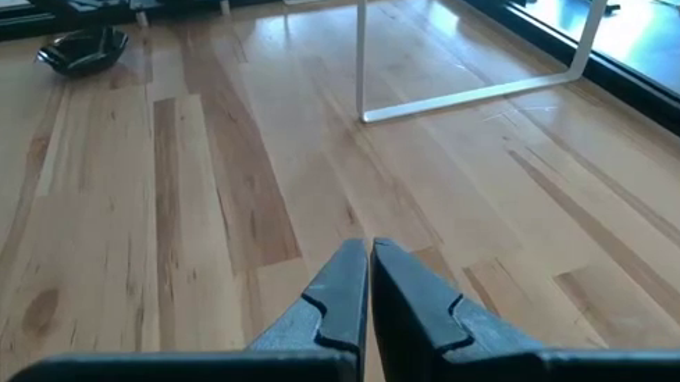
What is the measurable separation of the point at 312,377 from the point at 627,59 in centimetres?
268.5

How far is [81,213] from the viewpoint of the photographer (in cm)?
31.3

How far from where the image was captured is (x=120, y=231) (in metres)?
0.299

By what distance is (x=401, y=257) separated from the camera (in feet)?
0.306

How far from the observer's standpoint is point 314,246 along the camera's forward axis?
0.287 meters

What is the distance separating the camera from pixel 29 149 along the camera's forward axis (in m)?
0.371

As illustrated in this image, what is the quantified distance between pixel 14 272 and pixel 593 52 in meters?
0.511

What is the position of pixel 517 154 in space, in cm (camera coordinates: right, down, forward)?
(13.9, -2.8, 35.3)

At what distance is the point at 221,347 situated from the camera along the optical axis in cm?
23.6

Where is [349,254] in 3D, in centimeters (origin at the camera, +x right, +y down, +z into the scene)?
(0.2, 1.3, 9.5)

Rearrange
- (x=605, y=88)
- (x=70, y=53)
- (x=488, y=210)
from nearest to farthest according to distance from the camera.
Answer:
(x=488, y=210)
(x=605, y=88)
(x=70, y=53)

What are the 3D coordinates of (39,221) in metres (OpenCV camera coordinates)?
(-0.209, 0.021, 0.307)

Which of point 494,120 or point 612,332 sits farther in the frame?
point 494,120

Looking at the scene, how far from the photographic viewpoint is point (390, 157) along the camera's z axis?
1.164 ft

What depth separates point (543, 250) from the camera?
0.282m

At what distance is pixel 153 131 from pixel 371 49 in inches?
9.87

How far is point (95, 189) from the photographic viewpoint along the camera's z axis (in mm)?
332

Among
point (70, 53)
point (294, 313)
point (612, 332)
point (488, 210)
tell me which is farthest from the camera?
point (70, 53)

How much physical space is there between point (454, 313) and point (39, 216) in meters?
0.334

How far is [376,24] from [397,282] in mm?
522

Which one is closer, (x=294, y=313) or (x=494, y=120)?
(x=294, y=313)

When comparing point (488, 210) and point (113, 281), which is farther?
point (488, 210)

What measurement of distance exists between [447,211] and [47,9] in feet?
1.786
